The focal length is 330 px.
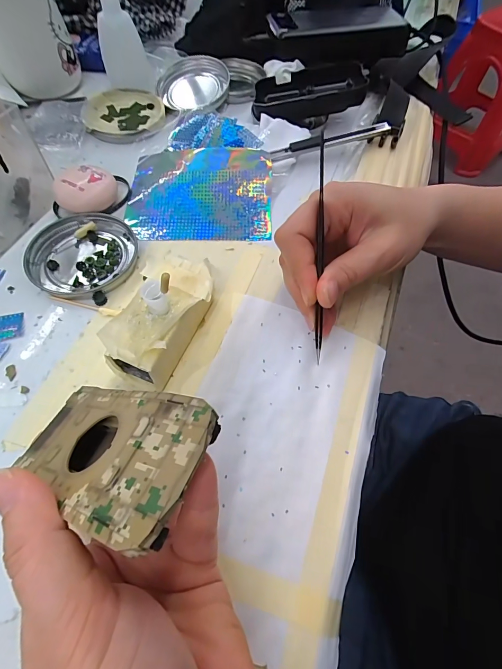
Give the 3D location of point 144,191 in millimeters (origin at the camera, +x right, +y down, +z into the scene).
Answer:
(-93, -125, 294)

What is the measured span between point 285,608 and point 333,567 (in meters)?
0.030

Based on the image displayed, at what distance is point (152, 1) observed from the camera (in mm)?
431

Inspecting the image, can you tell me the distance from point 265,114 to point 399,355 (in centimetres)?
92.3

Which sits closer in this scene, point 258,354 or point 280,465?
point 280,465

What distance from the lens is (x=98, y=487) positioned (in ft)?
0.349

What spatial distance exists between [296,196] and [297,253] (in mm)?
133

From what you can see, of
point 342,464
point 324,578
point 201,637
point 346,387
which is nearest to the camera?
point 201,637

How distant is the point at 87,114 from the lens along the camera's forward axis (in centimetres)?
33.8

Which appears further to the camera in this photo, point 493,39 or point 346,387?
point 493,39

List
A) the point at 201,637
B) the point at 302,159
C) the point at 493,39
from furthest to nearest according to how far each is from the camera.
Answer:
the point at 493,39 → the point at 302,159 → the point at 201,637

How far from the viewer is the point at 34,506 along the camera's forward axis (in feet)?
0.342

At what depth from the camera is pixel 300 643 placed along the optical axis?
149mm

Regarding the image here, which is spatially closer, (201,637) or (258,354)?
(201,637)

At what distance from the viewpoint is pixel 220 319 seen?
0.766 ft

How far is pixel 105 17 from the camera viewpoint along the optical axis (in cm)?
32.5

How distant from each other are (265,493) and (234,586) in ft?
0.147

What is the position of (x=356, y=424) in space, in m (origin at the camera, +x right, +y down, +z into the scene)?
(0.064, 0.055, 0.198)

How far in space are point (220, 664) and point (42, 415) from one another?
0.519 feet

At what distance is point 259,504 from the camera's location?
0.177 m

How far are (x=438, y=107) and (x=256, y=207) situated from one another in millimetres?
268

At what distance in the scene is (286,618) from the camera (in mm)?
153

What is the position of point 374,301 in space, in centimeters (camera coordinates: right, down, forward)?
(9.2, -2.4, 24.4)
